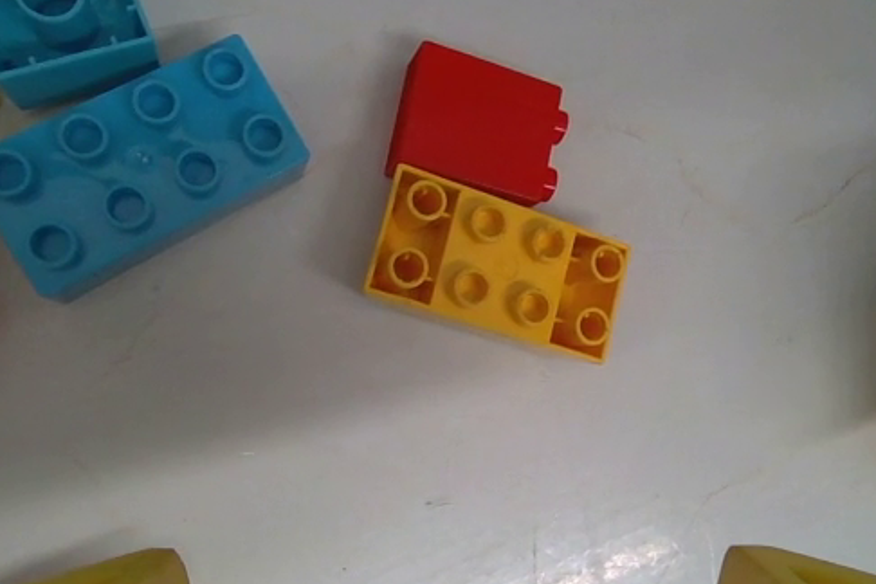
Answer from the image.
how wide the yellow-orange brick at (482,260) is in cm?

around 3.1 cm

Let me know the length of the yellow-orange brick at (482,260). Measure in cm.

around 6.2 cm

